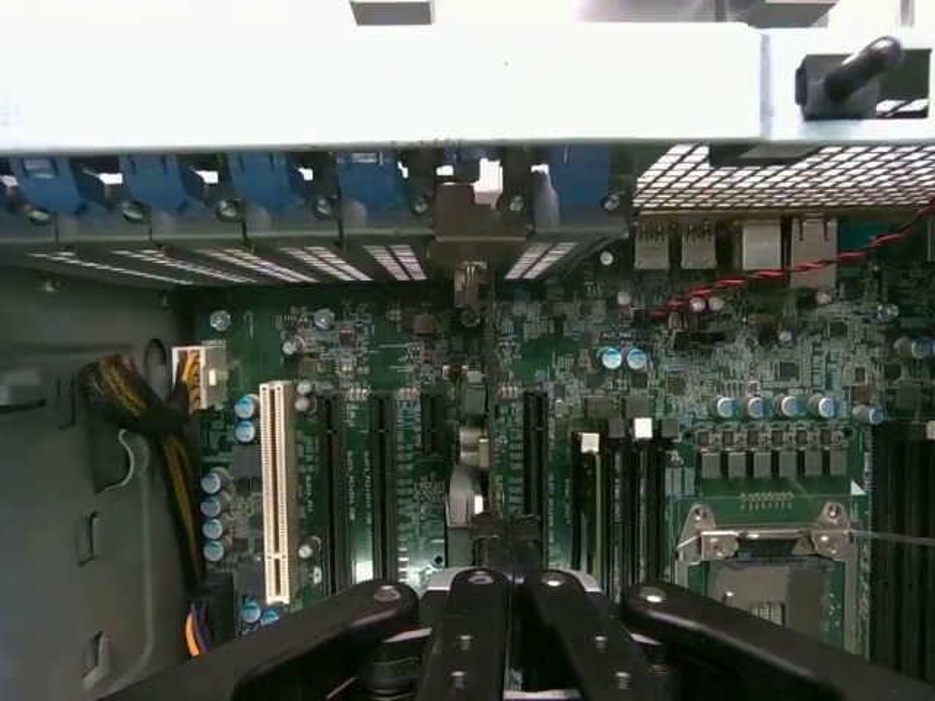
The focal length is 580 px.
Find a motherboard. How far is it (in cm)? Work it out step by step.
Pixel: (687, 446)
Endpoints: (202, 424), (872, 448)
Apparent span = √((872 − 202)² + (448 − 424)²) = 670 px
Physical span ≈ 27.5 cm
Distance from the camera = focal length × physical span ÷ apparent span = 580 × 27.5 ÷ 670 = 23.8 cm
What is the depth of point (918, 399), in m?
0.233
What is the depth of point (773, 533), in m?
0.229
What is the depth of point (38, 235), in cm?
12.2
